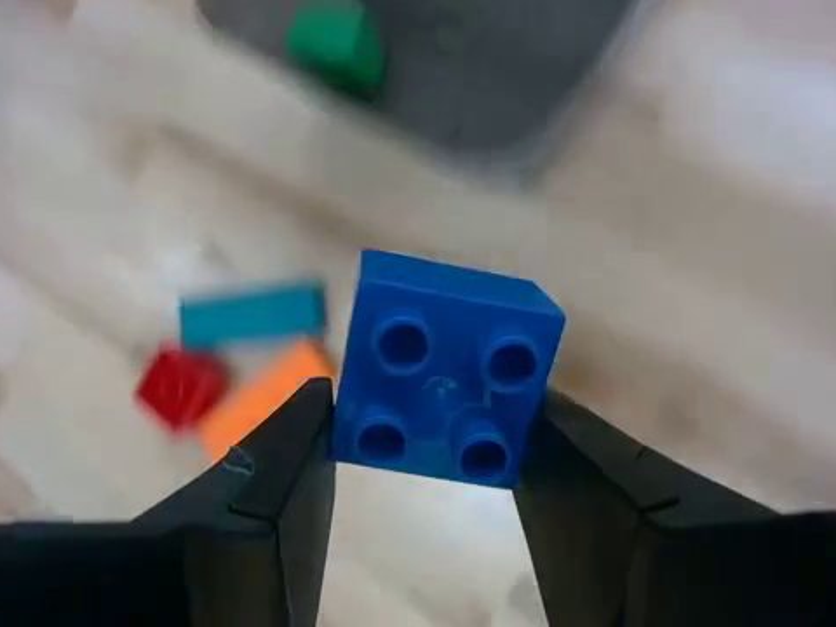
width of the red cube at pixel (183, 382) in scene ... 3.7 cm.
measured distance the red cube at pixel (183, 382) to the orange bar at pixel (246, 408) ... 3.4 cm.
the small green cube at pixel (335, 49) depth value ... 23.0 cm.
